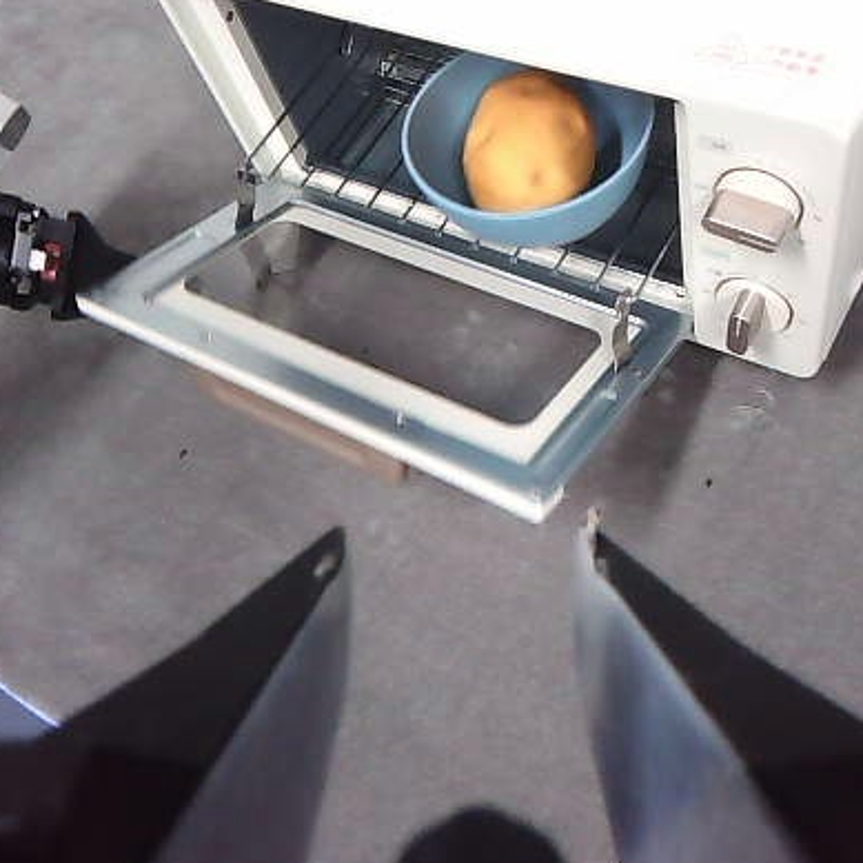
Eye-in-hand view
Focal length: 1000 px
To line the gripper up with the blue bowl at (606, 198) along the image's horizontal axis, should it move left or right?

right

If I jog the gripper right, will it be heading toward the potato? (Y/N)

Y

